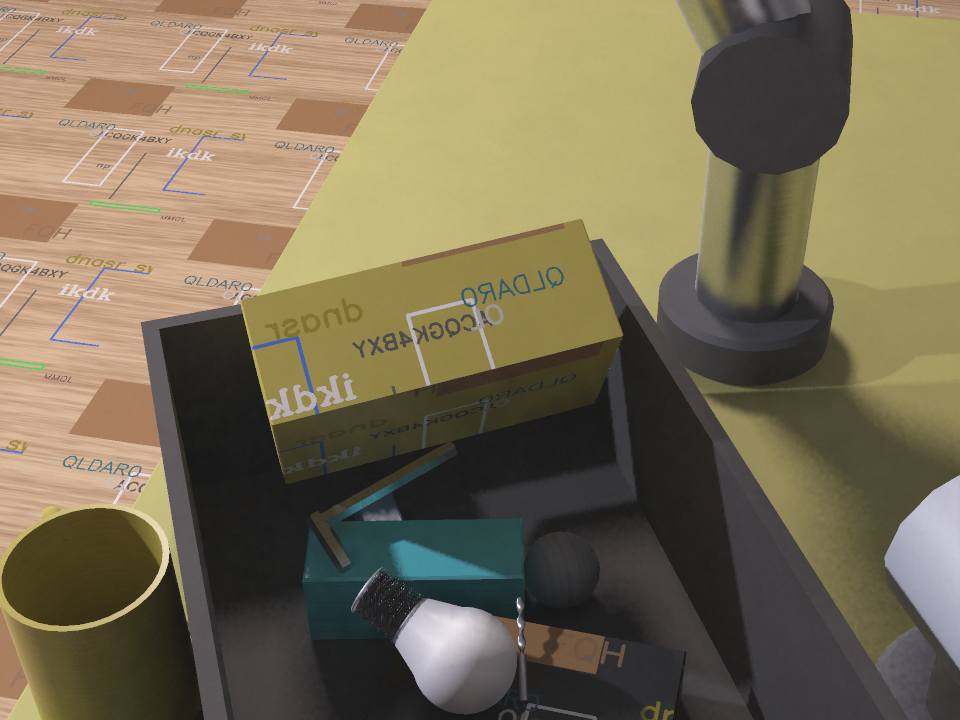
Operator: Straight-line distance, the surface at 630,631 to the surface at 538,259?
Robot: around 0.203 meters
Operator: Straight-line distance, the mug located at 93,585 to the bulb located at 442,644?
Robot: around 0.191 meters
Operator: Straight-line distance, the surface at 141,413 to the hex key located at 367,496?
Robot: around 1.189 meters
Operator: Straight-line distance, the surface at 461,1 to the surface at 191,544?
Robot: around 0.828 meters
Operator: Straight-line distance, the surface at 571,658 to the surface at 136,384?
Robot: around 1.319 meters
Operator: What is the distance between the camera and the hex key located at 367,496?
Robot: around 0.700 meters
